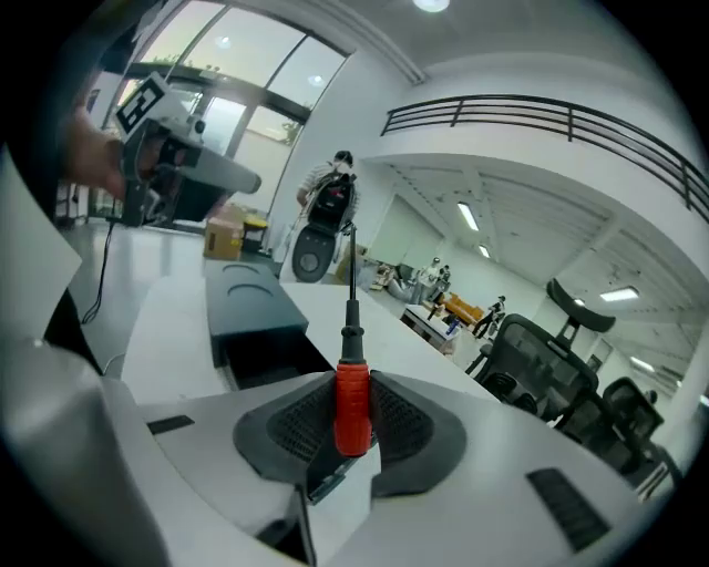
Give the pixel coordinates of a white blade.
I don't see the white blade anywhere in the frame.

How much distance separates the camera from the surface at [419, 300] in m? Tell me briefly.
4.39 m.

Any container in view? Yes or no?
yes

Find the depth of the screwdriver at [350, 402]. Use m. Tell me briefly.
It's roughly 0.09 m from the lens.

